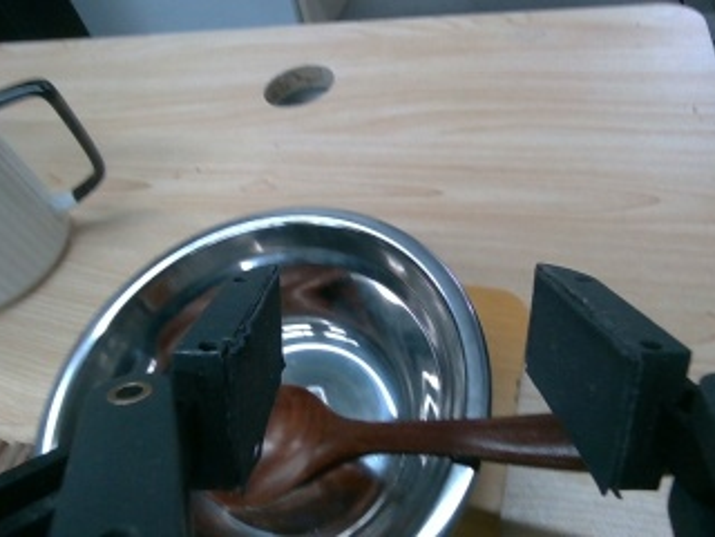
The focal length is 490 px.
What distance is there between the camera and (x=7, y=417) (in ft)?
0.698

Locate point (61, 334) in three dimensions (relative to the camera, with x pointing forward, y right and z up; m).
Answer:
(0.236, -0.143, -0.032)

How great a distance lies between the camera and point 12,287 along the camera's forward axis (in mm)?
247

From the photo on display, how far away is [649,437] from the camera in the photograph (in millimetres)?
69

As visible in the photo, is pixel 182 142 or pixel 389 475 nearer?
pixel 389 475

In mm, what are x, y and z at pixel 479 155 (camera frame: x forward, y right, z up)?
(255, 64, 59)

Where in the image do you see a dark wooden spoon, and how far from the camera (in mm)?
(385, 430), 108 mm

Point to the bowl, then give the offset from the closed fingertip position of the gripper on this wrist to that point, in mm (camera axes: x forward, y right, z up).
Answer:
(418, 269), offset (45, 9, 6)

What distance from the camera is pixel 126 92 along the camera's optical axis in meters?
0.375

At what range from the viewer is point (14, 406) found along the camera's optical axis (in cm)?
21.6

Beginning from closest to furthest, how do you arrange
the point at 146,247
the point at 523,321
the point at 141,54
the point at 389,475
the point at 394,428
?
the point at 394,428 → the point at 389,475 → the point at 523,321 → the point at 146,247 → the point at 141,54

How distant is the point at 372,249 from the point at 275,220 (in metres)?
0.039

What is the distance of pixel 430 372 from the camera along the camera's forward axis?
156 mm

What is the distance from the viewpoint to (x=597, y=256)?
20.3 cm

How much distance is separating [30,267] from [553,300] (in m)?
0.260

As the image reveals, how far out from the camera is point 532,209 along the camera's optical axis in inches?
8.87

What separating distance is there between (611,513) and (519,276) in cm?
9.3

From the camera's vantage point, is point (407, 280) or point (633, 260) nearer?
point (407, 280)
